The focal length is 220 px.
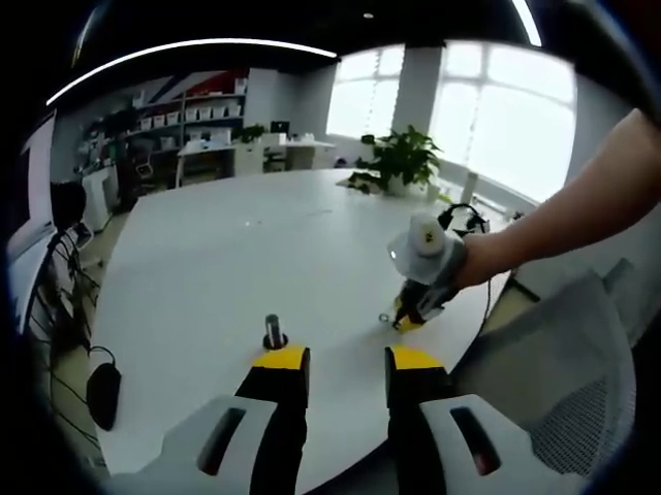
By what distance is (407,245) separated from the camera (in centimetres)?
22.7

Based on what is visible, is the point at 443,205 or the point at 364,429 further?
the point at 443,205

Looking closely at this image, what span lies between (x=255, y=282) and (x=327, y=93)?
15.387ft

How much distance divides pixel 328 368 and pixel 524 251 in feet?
0.982

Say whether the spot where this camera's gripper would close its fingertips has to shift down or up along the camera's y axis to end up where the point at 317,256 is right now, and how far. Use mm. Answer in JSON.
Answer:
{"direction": "up", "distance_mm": 40}

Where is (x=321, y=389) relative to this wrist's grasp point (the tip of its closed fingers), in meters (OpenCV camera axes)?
(-0.026, 0.127, 0.118)

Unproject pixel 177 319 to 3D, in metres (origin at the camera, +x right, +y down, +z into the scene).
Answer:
(-0.281, 0.114, 0.278)

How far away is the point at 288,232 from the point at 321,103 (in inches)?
179.43

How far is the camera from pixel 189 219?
574mm

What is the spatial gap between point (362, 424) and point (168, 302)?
37.5 centimetres

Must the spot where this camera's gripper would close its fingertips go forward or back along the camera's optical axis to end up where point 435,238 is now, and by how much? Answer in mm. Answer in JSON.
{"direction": "forward", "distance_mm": 83}

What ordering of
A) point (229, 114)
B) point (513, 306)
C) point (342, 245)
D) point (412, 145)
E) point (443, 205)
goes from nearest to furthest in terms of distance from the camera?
1. point (342, 245)
2. point (412, 145)
3. point (443, 205)
4. point (513, 306)
5. point (229, 114)

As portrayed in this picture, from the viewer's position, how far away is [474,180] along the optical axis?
3.390 feet

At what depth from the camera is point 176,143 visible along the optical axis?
330.9cm

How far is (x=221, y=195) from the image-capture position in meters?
0.772

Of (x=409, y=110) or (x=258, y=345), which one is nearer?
(x=258, y=345)

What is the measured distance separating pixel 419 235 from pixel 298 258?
0.328m

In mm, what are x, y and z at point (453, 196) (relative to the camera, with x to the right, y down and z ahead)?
(735, -369, 1298)

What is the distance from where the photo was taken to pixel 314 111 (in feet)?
13.481

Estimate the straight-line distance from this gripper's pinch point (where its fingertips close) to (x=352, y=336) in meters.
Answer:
0.219

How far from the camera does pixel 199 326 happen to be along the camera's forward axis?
0.927ft

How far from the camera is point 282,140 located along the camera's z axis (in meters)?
2.727

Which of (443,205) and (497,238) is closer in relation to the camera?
(497,238)

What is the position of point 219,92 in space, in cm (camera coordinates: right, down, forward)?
(-272.5, -350.6, 326.4)

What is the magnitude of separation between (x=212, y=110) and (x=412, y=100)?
13.434 ft

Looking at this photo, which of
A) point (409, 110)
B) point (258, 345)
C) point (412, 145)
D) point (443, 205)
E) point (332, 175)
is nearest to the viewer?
point (258, 345)

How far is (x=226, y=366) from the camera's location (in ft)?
0.787
